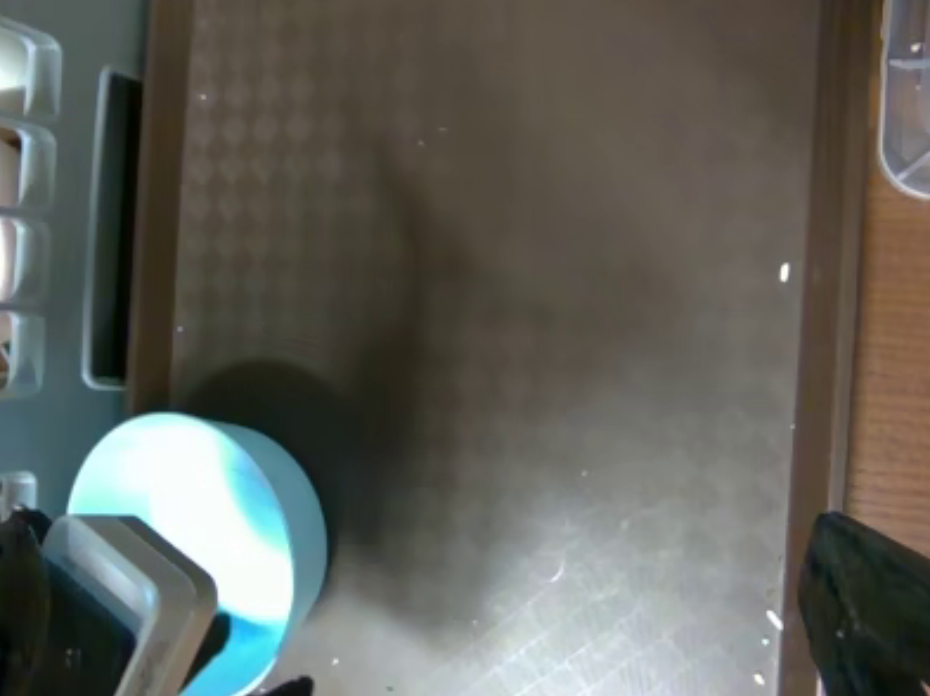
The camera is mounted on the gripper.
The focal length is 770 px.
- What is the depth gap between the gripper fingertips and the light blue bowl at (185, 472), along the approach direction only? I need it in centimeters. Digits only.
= 20.3
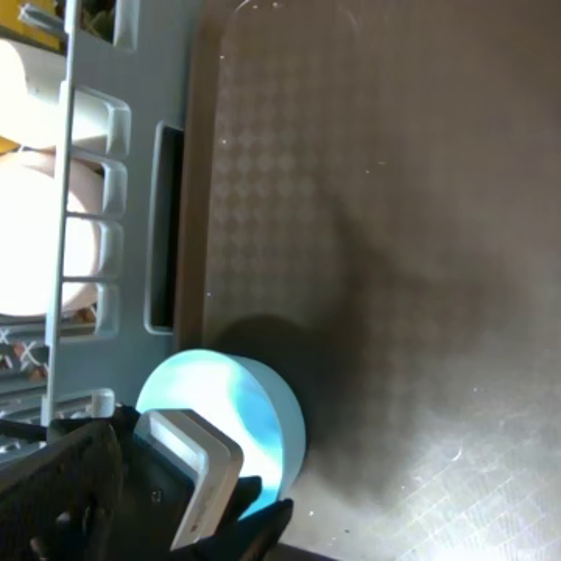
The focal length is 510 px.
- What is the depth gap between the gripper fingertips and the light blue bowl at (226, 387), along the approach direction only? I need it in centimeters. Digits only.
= 18.8
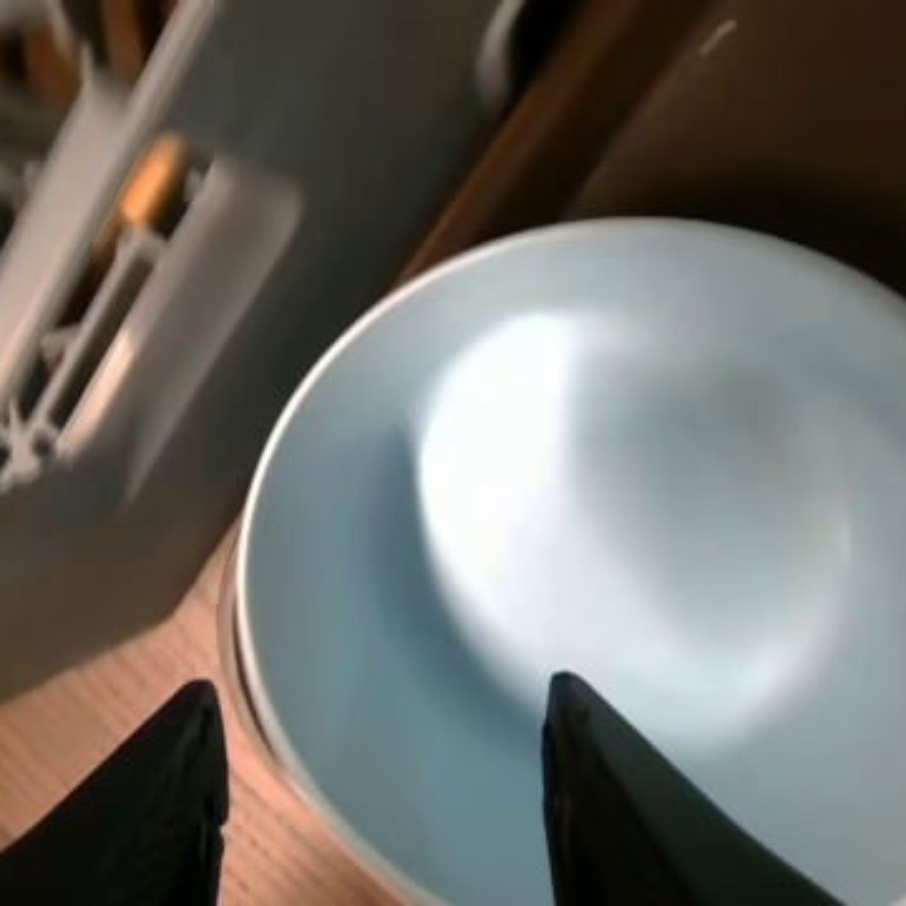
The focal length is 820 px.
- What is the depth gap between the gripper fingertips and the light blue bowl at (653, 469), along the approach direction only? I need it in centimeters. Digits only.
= 7.1
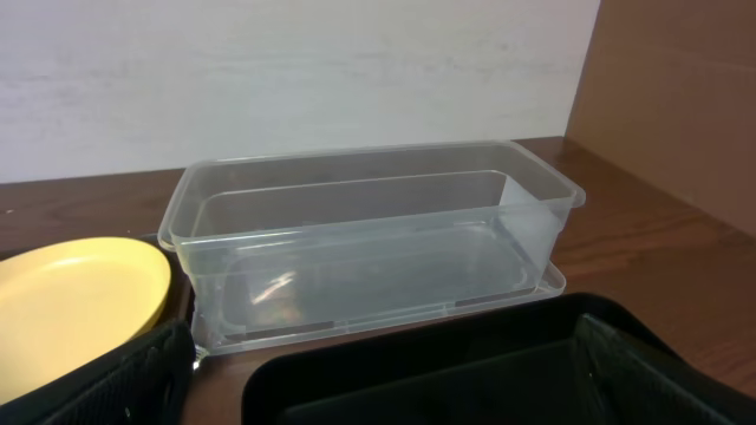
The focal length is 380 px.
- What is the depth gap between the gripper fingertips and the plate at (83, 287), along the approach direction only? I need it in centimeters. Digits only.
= 20.5
